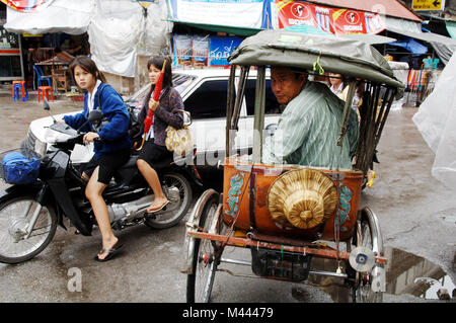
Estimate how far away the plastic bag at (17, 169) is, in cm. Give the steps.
Edges: (0, 167), (39, 167)
Real size: about 32.1 cm
Apparent size = 39 - 0 = 39 px
Focal length: about 380 px
Distance = focal length * real size / apparent size = 380 * 32.1 / 39 = 312.8 cm
